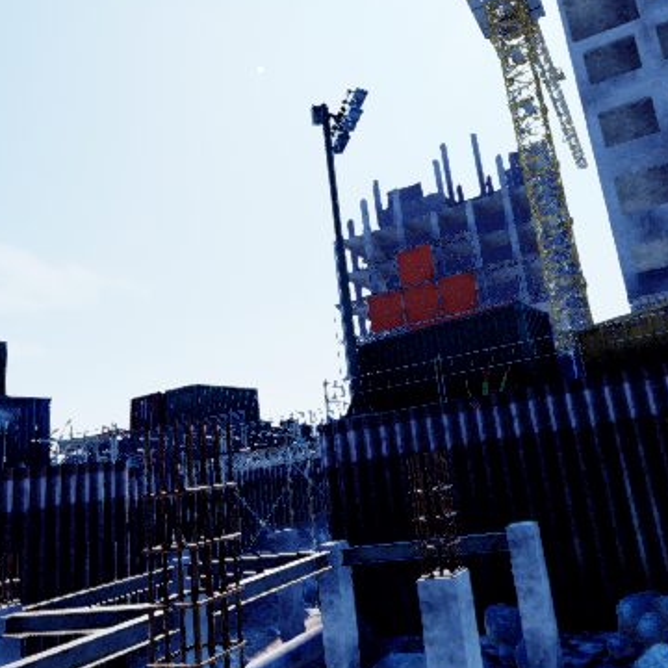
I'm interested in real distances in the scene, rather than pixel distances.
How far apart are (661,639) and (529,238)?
52.6m

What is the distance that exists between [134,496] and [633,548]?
68.9 feet

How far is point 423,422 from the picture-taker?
17.1 m

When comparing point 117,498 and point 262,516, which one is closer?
point 117,498

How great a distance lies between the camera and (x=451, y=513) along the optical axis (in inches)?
357

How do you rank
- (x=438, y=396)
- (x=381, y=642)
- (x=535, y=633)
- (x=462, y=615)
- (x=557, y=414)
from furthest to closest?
1. (x=438, y=396)
2. (x=381, y=642)
3. (x=557, y=414)
4. (x=535, y=633)
5. (x=462, y=615)

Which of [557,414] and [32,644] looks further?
[32,644]

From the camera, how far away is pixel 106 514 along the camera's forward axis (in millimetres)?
21739

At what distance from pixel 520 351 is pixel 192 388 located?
2700 cm

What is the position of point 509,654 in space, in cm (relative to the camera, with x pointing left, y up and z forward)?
(-418, -744, 1374)

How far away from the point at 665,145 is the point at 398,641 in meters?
27.0

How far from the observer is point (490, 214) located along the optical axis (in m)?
62.6

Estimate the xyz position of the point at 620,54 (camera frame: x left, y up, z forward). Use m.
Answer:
(-17.28, 16.78, 32.64)

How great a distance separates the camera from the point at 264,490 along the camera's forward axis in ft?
115

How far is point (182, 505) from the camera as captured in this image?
29958 mm

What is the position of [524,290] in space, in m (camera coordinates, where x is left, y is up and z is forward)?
(-18.77, 4.27, 55.45)

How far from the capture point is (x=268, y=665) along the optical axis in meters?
15.4

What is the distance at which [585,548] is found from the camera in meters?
14.3

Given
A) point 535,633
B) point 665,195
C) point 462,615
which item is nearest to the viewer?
point 462,615

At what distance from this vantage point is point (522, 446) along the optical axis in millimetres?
15415

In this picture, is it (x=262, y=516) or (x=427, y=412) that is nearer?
(x=427, y=412)

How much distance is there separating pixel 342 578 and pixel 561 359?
1661 cm

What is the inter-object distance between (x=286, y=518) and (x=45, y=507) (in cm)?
1824
